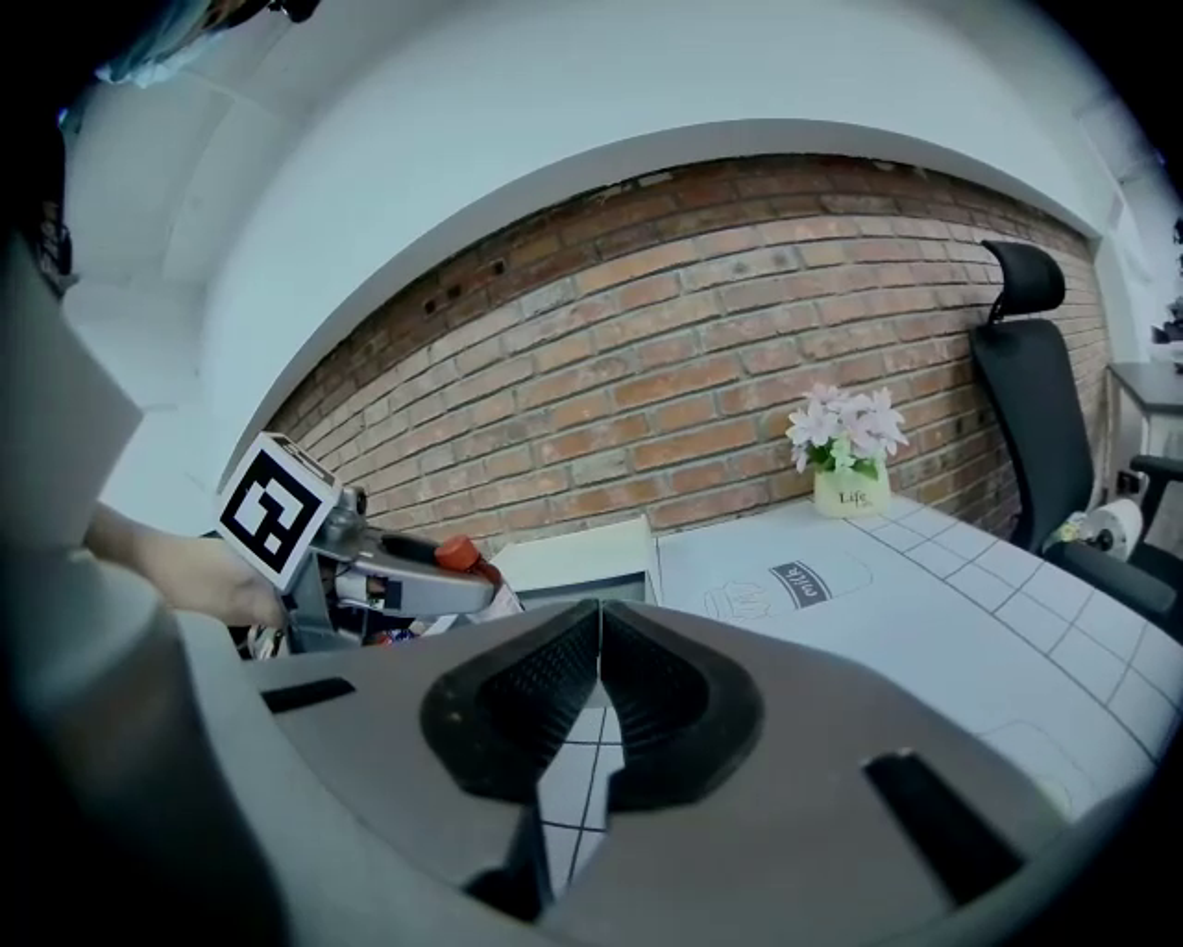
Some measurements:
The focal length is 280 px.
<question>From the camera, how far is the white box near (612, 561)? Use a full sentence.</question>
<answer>Seen from the camera, the white box near (612, 561) lies at a depth of 32.6 centimeters.</answer>
